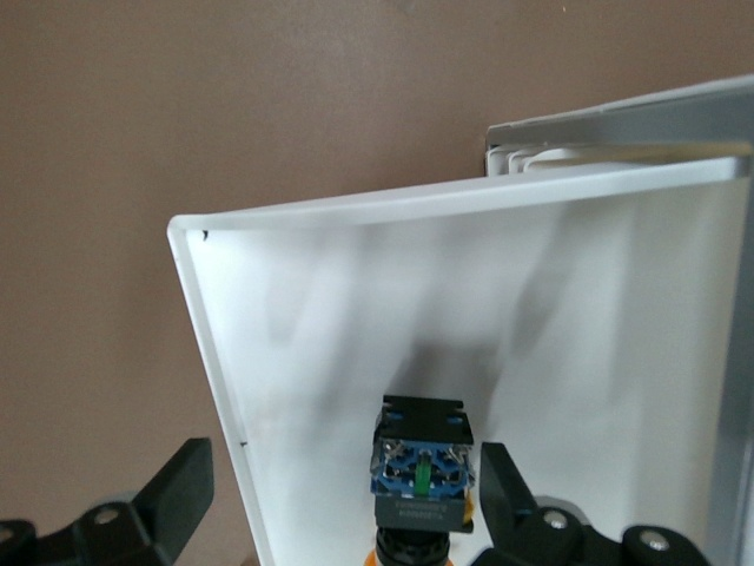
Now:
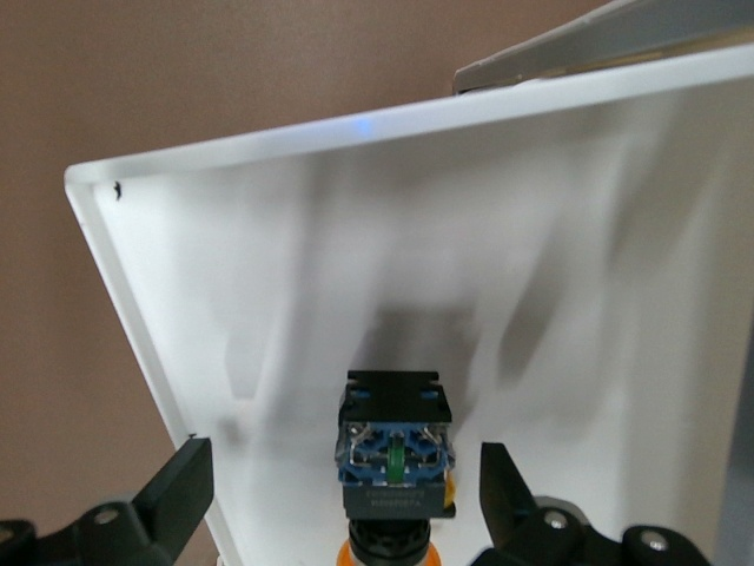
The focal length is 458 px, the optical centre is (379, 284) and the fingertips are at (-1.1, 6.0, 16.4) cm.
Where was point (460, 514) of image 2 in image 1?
[476, 530]
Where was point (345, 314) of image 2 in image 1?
[385, 347]
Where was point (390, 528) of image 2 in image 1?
[414, 539]
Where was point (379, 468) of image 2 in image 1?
[408, 482]
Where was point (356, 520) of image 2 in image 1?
[384, 528]
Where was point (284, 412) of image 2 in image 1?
[327, 427]
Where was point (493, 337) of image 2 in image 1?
[512, 373]
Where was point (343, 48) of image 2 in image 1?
[387, 103]
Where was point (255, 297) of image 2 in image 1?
[311, 327]
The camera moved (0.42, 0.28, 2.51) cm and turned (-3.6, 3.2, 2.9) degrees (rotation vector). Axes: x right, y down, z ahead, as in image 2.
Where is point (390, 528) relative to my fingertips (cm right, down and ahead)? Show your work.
Match in image 1: (414, 539)
Lens distortion: small
Without the rotation = (414, 539) rotated by (3.6, -3.2, -2.9) degrees = (399, 500)
Disparity in y = 500 − 528 = -28 px
Pixels from centre = 500 − 284 = 216 px
Depth = (focal length × move down − pixels from centre × move ahead) ÷ disparity = (458 × 0.28 − 216 × 2.51) ÷ (-28) = (128.24 − 542.16) ÷ (-28) = -413.92 ÷ (-28) = 14.8 cm
Right of the camera = (x − centre x) × depth ÷ focal length = (390 − 379) × 14.8 ÷ 458 = 0.4 cm
Down from the camera = (y − centre y) × depth ÷ focal length = (528 − 284) × 14.8 ÷ 458 = 7.9 cm
Offset = (right, down, depth) − fingertips = (0.4, 7.9, 14.8) − (-1.1, 6.0, 16.4) = (1.5, 1.9, -1.6) cm
Between the fingers? no
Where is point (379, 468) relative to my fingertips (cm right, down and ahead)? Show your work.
Match in image 1: (408, 482)
Lens distortion: small
Without the rotation = (408, 482) rotated by (3.6, -3.2, -2.9) degrees = (391, 447)
Disparity in y = 447 − 468 = -21 px
Pixels from centre = 447 − 284 = 163 px
Depth = (focal length × move down − pixels from centre × move ahead) ÷ disparity = (458 × 0.28 − 163 × 2.51) ÷ (-21) = (128.24 − 409.13) ÷ (-21) = -280.89 ÷ (-21) = 13.4 cm
Right of the camera = (x − centre x) × depth ÷ focal length = (379 − 379) × 13.4 ÷ 458 = 0.0 cm
Down from the camera = (y − centre y) × depth ÷ focal length = (468 − 284) × 13.4 ÷ 458 = 5.4 cm
Offset = (right, down, depth) − fingertips = (0.0, 5.4, 13.4) − (-1.1, 6.0, 16.4) = (1.1, -0.6, -3.0) cm
Between the fingers? maybe
